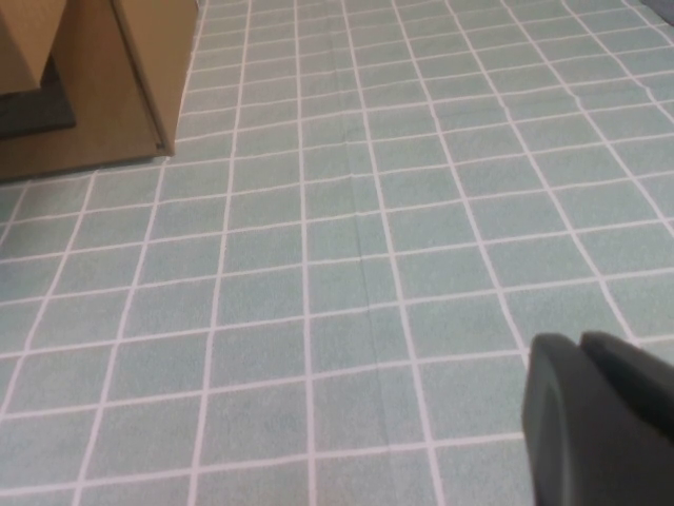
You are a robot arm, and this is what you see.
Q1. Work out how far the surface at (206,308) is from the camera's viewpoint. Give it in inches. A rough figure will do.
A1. 13

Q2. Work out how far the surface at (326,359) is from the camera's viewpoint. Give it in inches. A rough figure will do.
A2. 12

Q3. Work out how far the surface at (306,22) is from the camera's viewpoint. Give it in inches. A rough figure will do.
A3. 24

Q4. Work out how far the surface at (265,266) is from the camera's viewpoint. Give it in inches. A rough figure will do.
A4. 14

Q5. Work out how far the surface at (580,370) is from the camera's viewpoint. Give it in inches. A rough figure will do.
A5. 4

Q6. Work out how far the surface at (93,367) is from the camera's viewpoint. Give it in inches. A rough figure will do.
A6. 12

